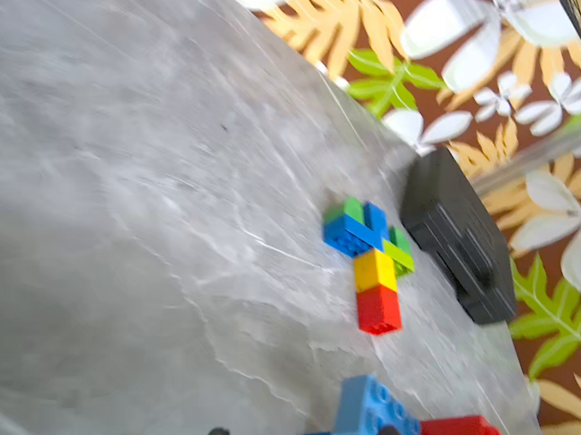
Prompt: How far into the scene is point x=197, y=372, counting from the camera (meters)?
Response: 0.235 m.

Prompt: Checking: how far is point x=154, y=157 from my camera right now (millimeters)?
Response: 283 mm.

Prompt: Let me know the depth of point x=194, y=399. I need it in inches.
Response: 8.9 in.

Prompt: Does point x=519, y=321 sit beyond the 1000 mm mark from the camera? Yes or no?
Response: No.

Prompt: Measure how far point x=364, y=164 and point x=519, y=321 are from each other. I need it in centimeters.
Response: 50.1 cm.

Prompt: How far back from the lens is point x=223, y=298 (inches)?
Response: 10.7 in.

